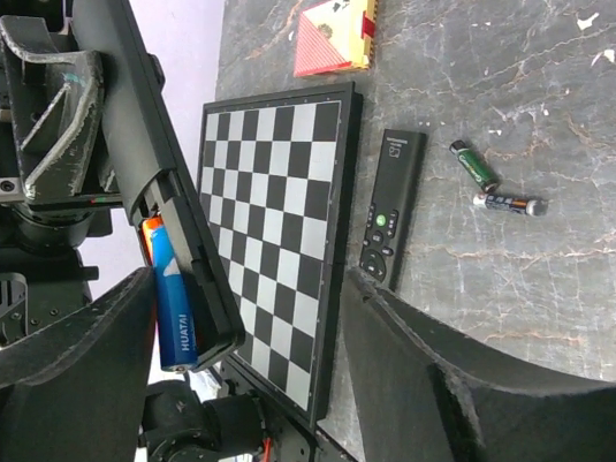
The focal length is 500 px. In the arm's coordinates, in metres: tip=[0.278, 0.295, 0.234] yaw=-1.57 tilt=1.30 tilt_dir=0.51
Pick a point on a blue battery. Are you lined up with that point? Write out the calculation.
Blue battery: at (176, 328)
Going straight down, the gripper lands at: (249, 276)
Gap right in the image ≈ 0.001 m
Gap up in the image ≈ -0.014 m
Image right, in the arm's axes = (cos(yaw), sin(yaw)) = (cos(-1.57), sin(-1.57)) = (0.001, -1.000)
Image up, in the arm's axes = (-sin(yaw), cos(yaw)) = (1.000, 0.001)
Move = gap right × image right + gap up × image up = 0.001 × (0.001, -1.000) + (-0.014) × (1.000, 0.001) = (-0.014, -0.001) m
Target = tip + move = (0.278, 0.295) + (-0.014, -0.001) = (0.264, 0.294) m
Distance to move = √((-0.014)² + (-0.001)²) = 0.014 m
Lined up (within 0.02 m)? 0.014 < 0.02, so yes
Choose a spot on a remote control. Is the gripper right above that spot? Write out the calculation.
Remote control: at (404, 143)
Going straight down, the gripper lands at: (249, 276)
Gap right in the image ≈ -0.131 m (as if seen from straight overhead; perspective puts the point's pixel right of the landing spot)
Gap up in the image ≈ 0.100 m
Image right, in the arm's axes = (cos(yaw), sin(yaw)) = (cos(-1.57), sin(-1.57)) = (0.001, -1.000)
Image up, in the arm's axes = (-sin(yaw), cos(yaw)) = (1.000, 0.001)
Move = gap right × image right + gap up × image up = -0.131 × (0.001, -1.000) + 0.100 × (1.000, 0.001) = (0.100, 0.131) m
Target = tip + move = (0.278, 0.295) + (0.100, 0.131) = (0.378, 0.426) m
Distance to move = √(0.100² + 0.131²) = 0.165 m
Lined up (within 0.02 m)? 0.165 ≥ 0.02, so no
